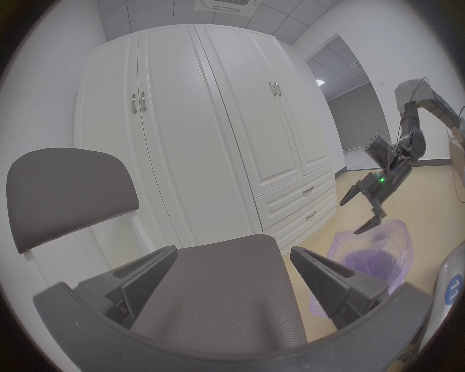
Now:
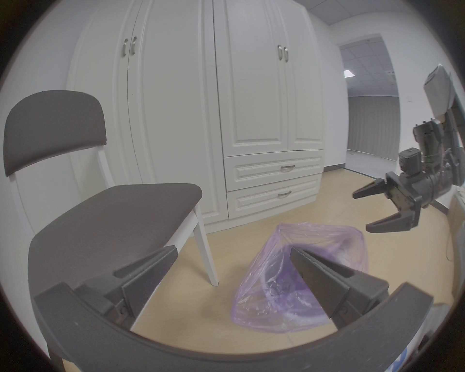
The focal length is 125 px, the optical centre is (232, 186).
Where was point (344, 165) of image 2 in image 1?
[345, 168]
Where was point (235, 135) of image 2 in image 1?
[259, 176]
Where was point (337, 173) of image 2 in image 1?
[344, 177]
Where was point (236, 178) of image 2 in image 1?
[269, 215]
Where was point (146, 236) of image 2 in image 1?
[282, 296]
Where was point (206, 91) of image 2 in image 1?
[225, 141]
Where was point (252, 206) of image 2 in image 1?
[287, 236]
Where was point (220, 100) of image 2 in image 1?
[239, 146]
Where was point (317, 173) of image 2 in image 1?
[331, 186]
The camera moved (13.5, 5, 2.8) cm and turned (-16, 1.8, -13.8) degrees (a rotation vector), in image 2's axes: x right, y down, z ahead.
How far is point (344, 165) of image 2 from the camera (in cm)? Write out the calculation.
In image 1: (345, 168)
Lens distortion: too large to triangulate
Estimated depth ≈ 185.4 cm
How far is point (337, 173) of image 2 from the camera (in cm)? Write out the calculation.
In image 1: (344, 177)
Lens distortion: too large to triangulate
Estimated depth ≈ 158.6 cm
